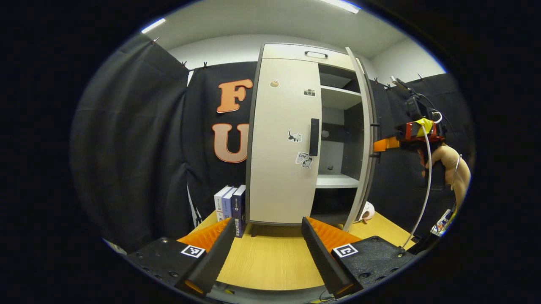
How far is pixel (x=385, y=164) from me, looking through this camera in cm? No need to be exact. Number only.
90
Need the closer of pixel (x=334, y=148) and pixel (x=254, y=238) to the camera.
pixel (x=254, y=238)
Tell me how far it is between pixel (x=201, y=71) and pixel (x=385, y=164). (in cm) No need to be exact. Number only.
190
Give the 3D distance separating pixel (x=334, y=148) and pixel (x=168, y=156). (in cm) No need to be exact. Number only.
111
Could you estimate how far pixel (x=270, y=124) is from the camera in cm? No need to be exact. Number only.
47
